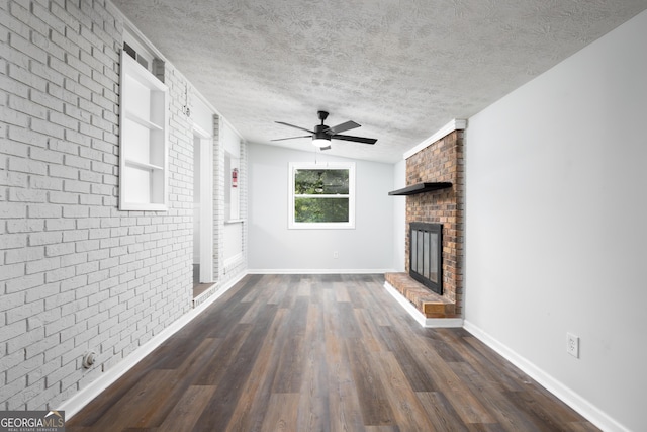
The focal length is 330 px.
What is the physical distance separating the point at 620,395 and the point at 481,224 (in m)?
1.71

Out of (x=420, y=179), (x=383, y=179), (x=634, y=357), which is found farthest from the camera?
(x=383, y=179)

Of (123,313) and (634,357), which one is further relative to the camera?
(123,313)

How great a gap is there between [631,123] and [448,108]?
169 cm

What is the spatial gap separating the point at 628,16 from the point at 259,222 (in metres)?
5.75

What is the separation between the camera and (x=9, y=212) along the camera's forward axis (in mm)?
1554

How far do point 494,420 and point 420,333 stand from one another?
1.45m

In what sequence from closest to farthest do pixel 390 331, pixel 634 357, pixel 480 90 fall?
pixel 634 357 → pixel 480 90 → pixel 390 331

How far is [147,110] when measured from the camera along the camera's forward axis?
116 inches

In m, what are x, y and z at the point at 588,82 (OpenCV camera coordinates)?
(1.59, -0.80, 1.99)

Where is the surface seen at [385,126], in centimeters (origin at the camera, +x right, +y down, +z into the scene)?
(79, -113, 423)

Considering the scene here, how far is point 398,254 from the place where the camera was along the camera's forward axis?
20.9ft

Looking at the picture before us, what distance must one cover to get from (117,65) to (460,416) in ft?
10.6

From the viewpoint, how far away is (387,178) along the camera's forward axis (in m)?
6.69

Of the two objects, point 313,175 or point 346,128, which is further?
point 313,175

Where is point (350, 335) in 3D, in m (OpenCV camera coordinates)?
(0.26, 1.17, 3.27)

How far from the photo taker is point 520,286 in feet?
8.68

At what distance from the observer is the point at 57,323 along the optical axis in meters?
1.84

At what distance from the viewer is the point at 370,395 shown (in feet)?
7.12

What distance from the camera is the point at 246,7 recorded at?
84.8 inches

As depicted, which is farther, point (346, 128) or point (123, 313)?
point (346, 128)

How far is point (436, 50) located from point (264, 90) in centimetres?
198

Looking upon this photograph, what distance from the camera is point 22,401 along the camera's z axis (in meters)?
1.63
